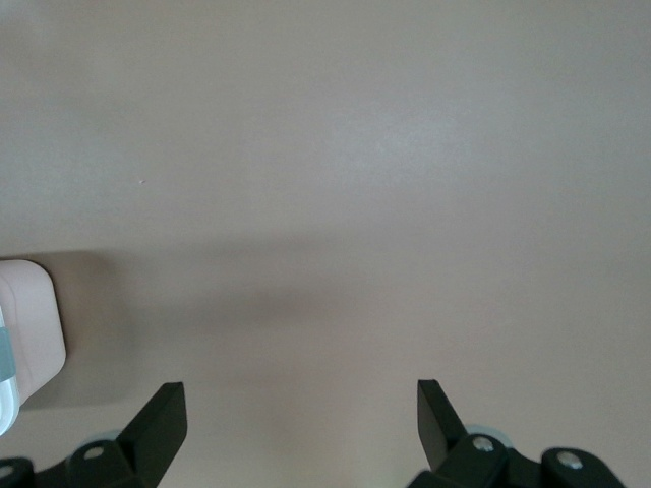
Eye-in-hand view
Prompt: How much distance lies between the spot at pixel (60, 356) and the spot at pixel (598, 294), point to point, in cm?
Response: Roughly 83.0 cm.

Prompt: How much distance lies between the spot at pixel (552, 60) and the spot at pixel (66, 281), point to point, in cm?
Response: Roughly 79.2 cm.

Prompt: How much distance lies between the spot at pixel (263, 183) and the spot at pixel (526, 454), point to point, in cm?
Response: Roughly 60.4 cm.

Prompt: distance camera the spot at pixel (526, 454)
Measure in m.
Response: Roughly 0.635 m.

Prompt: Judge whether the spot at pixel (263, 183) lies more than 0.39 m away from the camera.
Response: Yes.

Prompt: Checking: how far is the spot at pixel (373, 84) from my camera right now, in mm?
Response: Roughly 554 mm.

